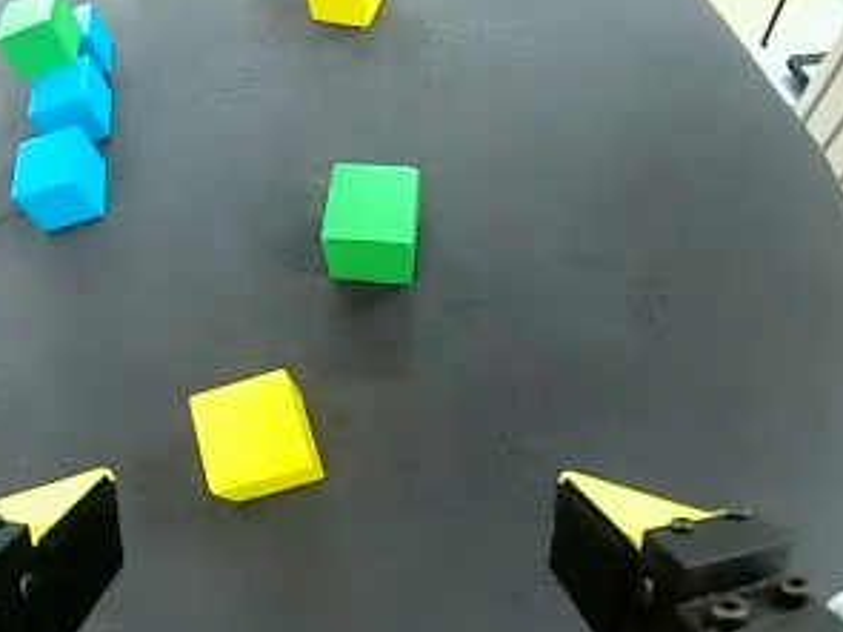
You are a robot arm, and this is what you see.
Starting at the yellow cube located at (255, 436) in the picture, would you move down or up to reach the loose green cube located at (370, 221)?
up
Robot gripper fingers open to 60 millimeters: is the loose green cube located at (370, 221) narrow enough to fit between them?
yes
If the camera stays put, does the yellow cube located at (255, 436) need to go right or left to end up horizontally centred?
right
